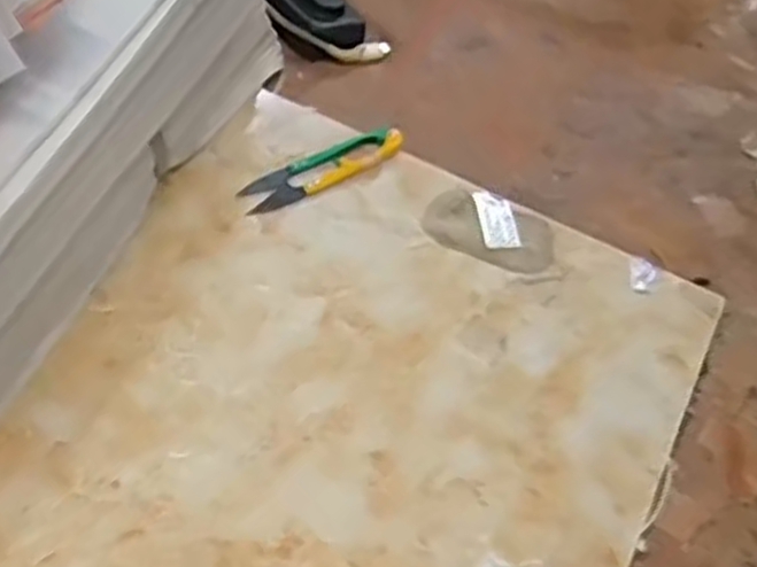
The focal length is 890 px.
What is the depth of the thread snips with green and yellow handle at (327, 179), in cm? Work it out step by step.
Opposite edges: (238, 196), (398, 129)
Actual size ≈ 10.2 cm
Size in pixels = √((398 - 238)² + (196 - 129)²) = 173 px
Depth = focal length × actual size / size in pixels = 890 × 10.2 / 173 = 52.5 cm
